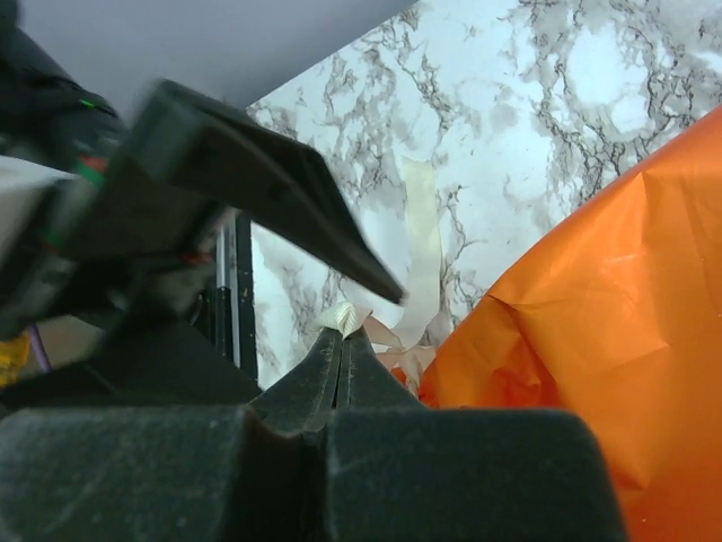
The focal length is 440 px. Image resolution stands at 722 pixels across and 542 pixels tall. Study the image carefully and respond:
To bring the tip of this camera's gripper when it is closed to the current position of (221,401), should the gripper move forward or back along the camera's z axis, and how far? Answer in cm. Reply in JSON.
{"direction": "forward", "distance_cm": 5.3}

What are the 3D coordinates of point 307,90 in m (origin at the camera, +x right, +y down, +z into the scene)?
(-0.066, -0.211, 0.511)

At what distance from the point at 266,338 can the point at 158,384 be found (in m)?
0.224

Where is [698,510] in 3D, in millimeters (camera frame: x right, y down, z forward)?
(121, 86, 159)

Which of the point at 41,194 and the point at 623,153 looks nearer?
the point at 41,194

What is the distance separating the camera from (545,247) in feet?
0.629

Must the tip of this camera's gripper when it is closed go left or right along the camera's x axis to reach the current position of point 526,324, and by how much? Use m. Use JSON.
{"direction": "right", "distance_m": 0.076}

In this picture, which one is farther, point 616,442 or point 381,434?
point 616,442

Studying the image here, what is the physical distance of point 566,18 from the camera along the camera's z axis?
37.2 centimetres

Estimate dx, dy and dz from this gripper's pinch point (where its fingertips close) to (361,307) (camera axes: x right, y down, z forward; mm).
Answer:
(4, 8, 210)

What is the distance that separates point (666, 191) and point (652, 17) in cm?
26.4

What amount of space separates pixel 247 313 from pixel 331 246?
28.9cm

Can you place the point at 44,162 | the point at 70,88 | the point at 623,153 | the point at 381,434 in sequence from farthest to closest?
the point at 623,153
the point at 70,88
the point at 44,162
the point at 381,434

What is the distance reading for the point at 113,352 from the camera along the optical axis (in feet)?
0.600

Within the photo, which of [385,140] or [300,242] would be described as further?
[385,140]

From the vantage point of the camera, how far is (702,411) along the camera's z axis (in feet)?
0.511

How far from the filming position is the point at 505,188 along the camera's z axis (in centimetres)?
34.5

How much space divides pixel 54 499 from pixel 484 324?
19.2 centimetres

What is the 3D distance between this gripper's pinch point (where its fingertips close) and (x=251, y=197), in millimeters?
54

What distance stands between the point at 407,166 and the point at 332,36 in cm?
23.4

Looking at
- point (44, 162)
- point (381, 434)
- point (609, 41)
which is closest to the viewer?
point (381, 434)

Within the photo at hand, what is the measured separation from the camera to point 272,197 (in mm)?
147

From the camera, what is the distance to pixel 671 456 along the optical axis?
0.163 m

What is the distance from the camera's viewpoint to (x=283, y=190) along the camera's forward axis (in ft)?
0.483

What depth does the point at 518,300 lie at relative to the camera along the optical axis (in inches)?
7.51

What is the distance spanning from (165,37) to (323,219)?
476 mm

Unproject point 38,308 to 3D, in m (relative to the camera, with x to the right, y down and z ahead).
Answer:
(-0.108, 0.012, 0.145)
